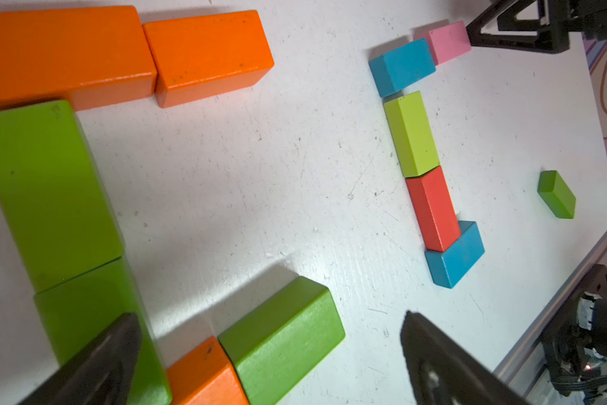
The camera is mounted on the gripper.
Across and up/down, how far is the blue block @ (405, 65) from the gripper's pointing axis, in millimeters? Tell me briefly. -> You'd move 108 millimeters right and 64 millimeters up.
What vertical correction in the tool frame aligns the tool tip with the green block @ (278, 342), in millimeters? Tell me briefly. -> Go 39 millimeters down.
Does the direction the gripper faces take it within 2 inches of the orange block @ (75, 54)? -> No
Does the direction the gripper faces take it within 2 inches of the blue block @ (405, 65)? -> No
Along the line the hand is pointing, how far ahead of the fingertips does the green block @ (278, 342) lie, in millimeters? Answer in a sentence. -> The gripper's remaining advance to be level with the green block @ (278, 342) is 21 millimeters.
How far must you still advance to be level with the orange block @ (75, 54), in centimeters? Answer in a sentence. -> The forward distance from the fingertips along the tool axis to the orange block @ (75, 54) is 4.9 centimeters.
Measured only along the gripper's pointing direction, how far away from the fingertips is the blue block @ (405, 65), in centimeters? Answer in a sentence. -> The along-axis distance from the fingertips to the blue block @ (405, 65) works out to 16.2 centimeters.
